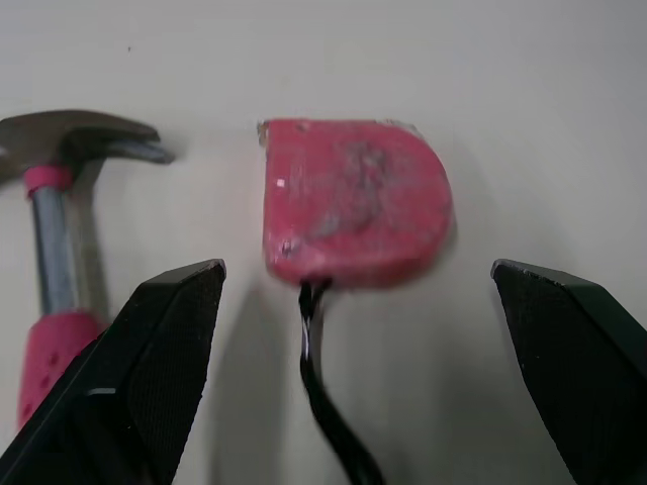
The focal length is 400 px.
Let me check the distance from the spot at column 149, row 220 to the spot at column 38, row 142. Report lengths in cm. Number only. 4.2
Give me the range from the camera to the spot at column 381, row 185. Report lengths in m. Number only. 0.118
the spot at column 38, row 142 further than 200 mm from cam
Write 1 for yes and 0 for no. 0
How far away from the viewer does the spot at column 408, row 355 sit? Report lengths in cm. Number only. 10.9
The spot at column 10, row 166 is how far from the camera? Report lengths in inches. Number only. 4.9
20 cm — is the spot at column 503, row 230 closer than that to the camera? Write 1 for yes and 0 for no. 1
